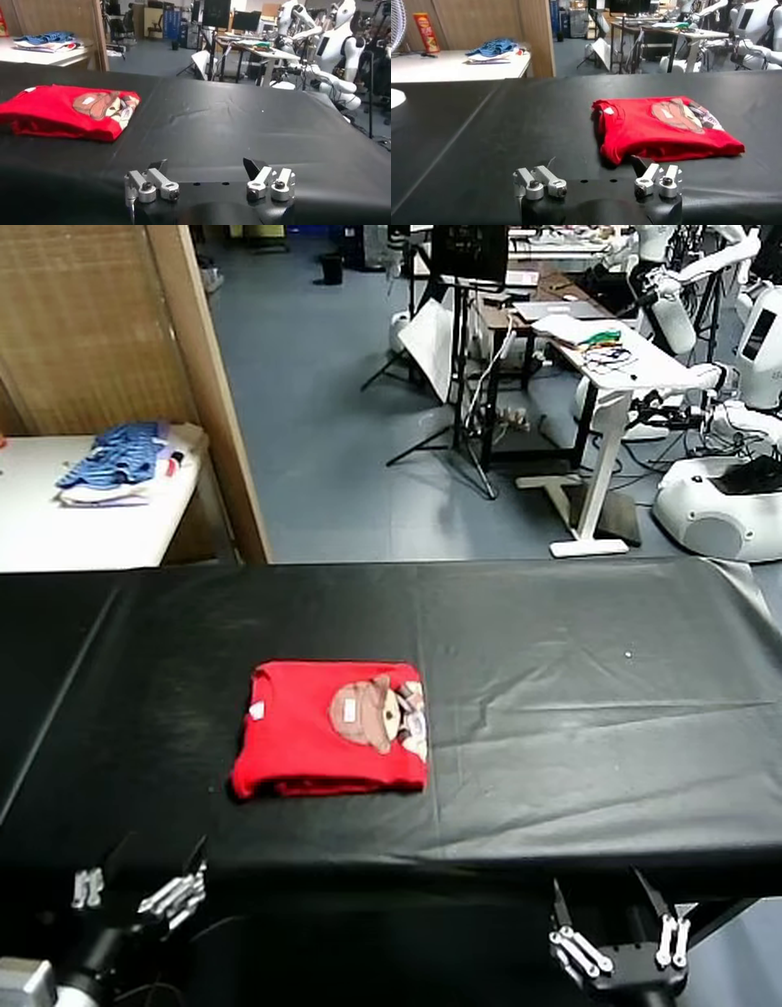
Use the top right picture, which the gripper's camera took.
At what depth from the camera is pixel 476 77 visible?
2.571 feet

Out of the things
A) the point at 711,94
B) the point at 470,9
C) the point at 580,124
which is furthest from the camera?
the point at 470,9

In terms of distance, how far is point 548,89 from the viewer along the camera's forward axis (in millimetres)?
657

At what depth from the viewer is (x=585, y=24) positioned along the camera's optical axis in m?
5.75

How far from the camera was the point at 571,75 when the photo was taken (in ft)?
10.44

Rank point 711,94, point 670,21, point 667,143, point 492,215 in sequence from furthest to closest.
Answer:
1. point 670,21
2. point 711,94
3. point 667,143
4. point 492,215

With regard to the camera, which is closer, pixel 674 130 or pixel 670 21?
pixel 674 130

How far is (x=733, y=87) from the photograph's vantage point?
66.2 cm

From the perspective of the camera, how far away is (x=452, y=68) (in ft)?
2.92

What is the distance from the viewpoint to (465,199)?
292mm

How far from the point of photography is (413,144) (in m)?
0.41

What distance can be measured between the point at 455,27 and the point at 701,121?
1484mm

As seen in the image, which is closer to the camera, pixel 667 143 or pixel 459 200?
pixel 459 200

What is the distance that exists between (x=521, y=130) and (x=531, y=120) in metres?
0.04

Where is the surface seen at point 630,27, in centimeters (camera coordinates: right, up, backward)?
(52.2, 102.8, -239.9)

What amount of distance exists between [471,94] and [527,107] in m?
0.22

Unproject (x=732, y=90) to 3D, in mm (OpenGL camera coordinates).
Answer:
(467, 71, -638)

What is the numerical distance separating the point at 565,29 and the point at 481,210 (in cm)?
667.4

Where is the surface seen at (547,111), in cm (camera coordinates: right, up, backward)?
(-10.3, 0.2, -52.4)

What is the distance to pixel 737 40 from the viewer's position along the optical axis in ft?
5.06

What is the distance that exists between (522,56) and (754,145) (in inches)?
40.34

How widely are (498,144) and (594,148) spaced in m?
0.20

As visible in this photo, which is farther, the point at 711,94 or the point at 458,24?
the point at 458,24
